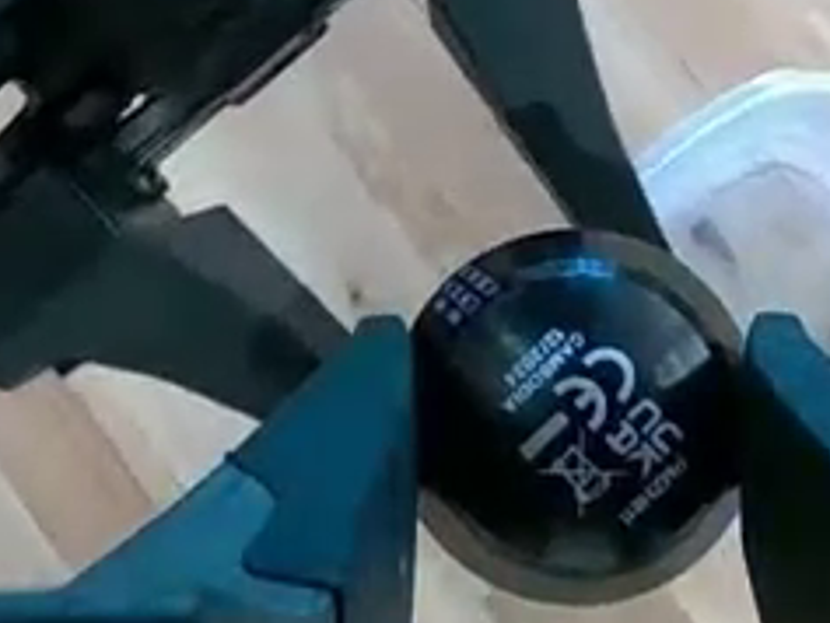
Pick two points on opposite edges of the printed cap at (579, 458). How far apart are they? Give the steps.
Actual size ≈ 3.3 cm
Opposite edges: (579, 229), (579, 603)
Size in pixels = 603 - 229 = 374 px
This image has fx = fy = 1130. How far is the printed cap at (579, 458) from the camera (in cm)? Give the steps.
Depth = focal length * actual size / size in pixels = 1130 * 3.3 / 374 = 10.0 cm
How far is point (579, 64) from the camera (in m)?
0.150
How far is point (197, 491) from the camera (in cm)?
7.1
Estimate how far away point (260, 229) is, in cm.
30.2
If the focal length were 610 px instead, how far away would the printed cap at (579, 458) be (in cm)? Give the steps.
Depth = focal length * actual size / size in pixels = 610 * 3.3 / 374 = 5.4 cm
